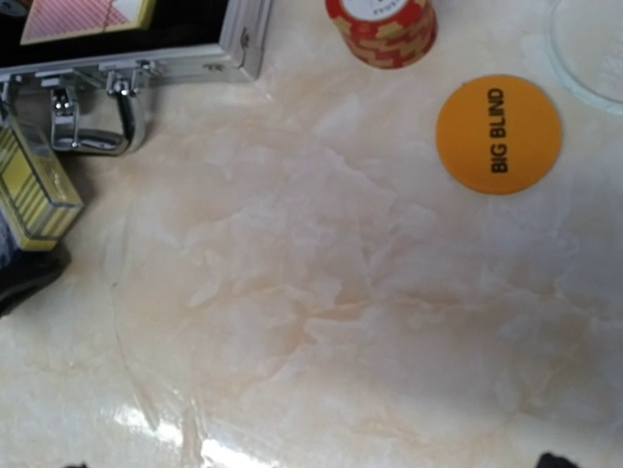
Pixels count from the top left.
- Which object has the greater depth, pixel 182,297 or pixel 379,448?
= pixel 182,297
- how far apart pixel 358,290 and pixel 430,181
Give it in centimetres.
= 5.1
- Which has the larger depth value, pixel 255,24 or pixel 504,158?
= pixel 255,24
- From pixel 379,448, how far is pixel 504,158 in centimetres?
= 12.2
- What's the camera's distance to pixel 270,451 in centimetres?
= 19.6
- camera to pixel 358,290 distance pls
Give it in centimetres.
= 19.6
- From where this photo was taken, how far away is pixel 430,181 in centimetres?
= 19.3
